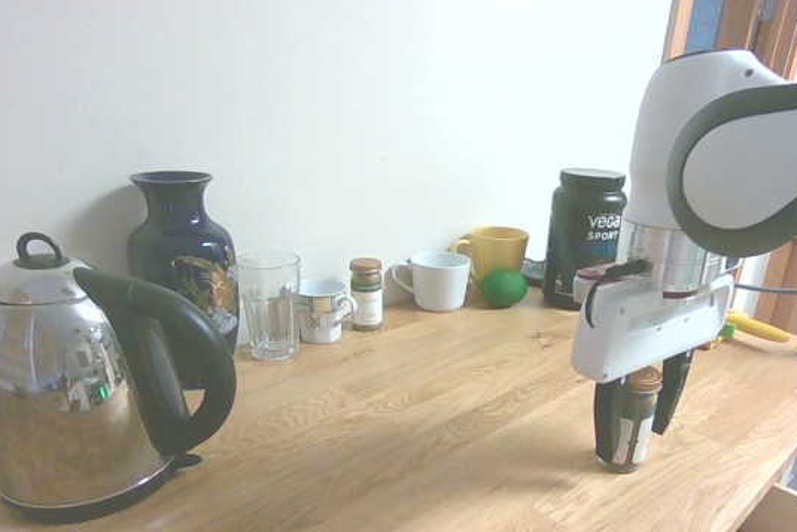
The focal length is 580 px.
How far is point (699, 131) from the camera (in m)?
0.36
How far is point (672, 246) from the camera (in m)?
0.47
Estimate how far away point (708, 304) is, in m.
0.56
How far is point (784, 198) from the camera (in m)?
0.33
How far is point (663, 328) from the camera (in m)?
0.52
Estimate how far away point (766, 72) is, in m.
0.42
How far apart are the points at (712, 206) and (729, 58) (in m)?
0.15
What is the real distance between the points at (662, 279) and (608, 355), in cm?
7.9
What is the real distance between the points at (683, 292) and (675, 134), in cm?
13.1
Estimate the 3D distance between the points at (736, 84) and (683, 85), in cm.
3.7
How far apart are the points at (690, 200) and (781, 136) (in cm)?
5.9
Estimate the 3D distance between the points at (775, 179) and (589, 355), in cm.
19.6
